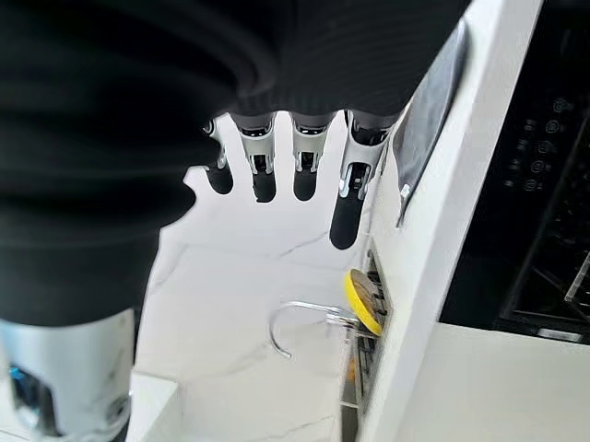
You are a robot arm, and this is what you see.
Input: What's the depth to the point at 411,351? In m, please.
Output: 0.449 m
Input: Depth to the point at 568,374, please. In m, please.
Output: 0.469 m
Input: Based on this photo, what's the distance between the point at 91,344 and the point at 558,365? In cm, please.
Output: 65.8 cm
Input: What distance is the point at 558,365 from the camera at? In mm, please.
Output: 465 mm
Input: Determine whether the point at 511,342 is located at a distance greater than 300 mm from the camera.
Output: yes
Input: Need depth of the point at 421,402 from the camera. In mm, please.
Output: 541 mm
